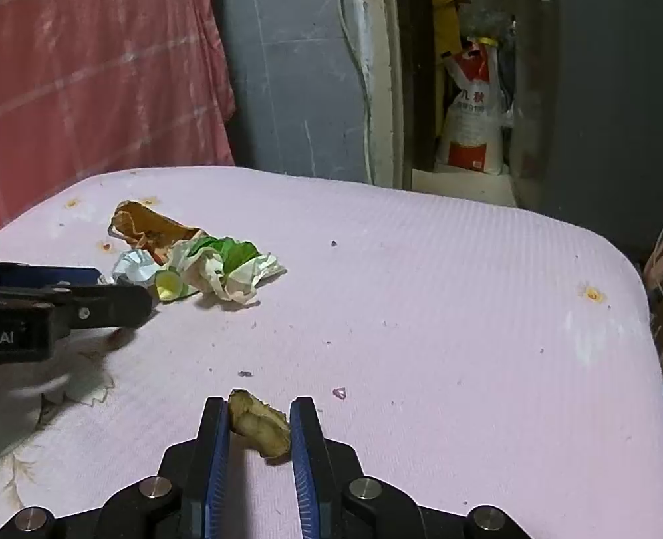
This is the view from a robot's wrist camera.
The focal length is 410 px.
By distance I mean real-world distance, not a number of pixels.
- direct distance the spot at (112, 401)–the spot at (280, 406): 62 millimetres
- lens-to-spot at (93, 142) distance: 373 millimetres
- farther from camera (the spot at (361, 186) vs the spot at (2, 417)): the spot at (361, 186)
